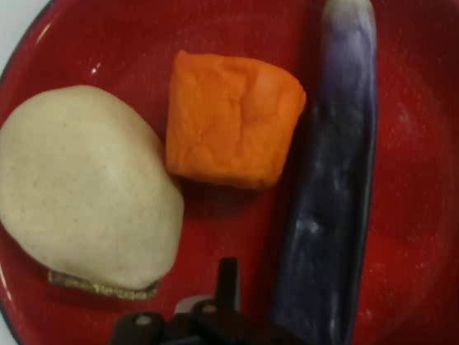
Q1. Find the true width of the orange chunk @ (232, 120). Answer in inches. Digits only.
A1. 2.0

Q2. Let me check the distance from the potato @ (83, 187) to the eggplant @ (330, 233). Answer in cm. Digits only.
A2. 10.1

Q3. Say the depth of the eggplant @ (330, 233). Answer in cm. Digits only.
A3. 20.8

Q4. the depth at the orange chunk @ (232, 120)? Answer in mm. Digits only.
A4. 199

